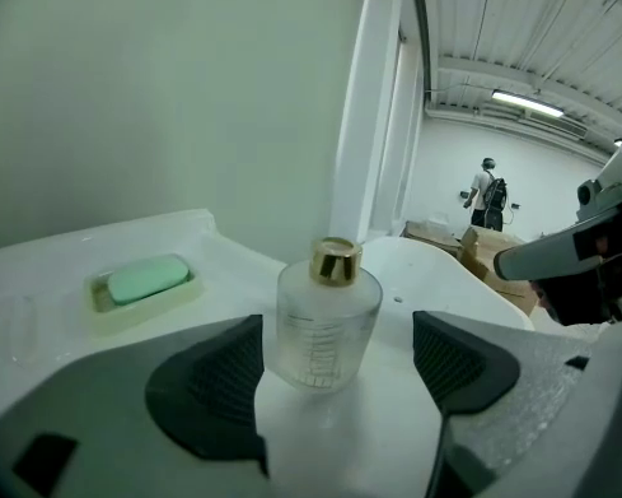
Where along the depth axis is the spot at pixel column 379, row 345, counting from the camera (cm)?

15.4cm.

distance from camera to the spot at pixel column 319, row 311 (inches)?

3.9in.

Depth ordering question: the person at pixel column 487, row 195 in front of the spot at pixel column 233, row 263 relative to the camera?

No.

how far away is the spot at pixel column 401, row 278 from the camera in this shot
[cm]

127.7cm.

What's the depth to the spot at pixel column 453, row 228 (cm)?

325.4cm.

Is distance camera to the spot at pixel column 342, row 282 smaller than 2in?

No.

